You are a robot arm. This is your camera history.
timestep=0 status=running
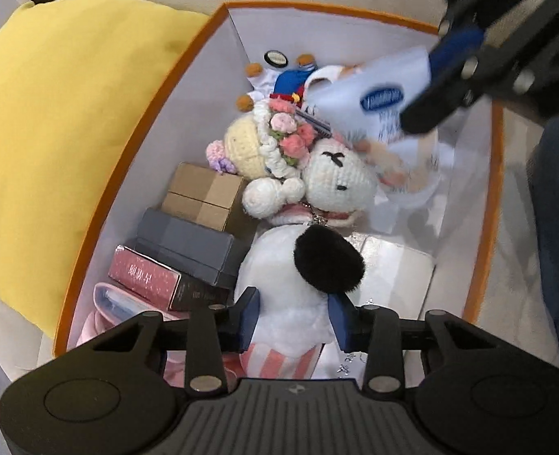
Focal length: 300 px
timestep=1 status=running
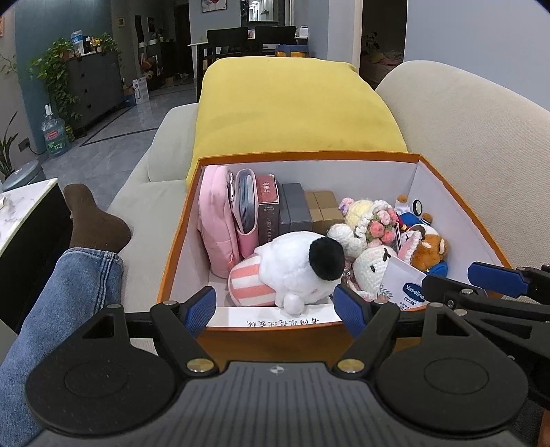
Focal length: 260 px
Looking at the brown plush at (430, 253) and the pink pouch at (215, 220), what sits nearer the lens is the pink pouch.
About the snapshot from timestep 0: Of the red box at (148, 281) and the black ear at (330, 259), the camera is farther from the red box.
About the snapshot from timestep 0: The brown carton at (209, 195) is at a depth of 0.184 m.
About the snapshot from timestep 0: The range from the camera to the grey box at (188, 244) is 0.165 m.
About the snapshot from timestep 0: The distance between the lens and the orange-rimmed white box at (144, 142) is 0.161 m.
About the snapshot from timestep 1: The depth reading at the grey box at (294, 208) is 0.260 m.
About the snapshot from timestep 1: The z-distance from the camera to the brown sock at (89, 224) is 0.303 m.
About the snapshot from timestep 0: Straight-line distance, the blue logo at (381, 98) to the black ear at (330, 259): 0.076 m.
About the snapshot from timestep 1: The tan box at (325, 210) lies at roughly 0.272 m from the camera.
